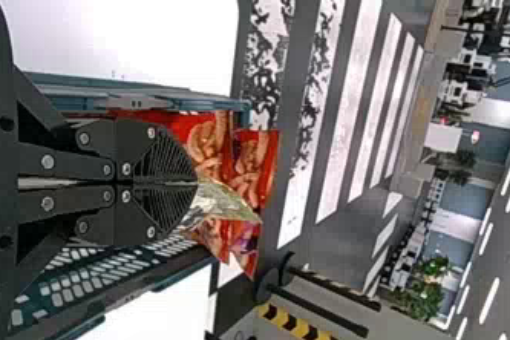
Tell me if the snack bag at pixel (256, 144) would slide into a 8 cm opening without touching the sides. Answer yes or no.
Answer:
yes
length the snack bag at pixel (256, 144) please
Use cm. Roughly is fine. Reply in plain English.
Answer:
Approximately 8 cm.
